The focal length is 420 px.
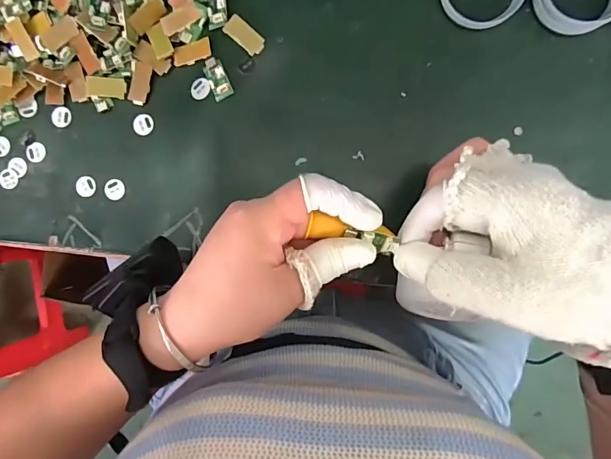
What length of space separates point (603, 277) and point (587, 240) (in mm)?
18

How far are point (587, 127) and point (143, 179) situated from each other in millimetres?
338

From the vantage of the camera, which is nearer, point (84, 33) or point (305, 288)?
point (305, 288)

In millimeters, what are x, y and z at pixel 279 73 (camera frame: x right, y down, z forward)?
(-22, -120, 325)

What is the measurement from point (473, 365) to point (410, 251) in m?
0.289

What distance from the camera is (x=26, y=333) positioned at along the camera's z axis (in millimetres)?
1140

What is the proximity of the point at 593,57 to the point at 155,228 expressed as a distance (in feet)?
1.142

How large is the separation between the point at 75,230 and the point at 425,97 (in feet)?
0.977

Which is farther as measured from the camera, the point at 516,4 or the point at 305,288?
the point at 516,4

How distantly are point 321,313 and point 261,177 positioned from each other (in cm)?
16.4

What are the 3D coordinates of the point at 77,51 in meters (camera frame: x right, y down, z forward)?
(-0.183, -0.142, 0.318)

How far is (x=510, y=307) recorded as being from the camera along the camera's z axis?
0.704 ft

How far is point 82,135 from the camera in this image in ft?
1.078

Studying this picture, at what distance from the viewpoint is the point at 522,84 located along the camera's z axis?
1.111ft

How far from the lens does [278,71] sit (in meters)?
0.325

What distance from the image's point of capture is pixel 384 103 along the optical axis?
334mm

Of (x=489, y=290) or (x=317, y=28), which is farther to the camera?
(x=317, y=28)

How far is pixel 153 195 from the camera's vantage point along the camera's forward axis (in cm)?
32.4

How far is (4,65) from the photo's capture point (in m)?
0.317

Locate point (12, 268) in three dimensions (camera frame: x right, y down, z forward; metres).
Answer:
(-0.813, 0.108, 1.061)

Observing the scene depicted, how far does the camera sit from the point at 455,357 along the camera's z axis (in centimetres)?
46.8
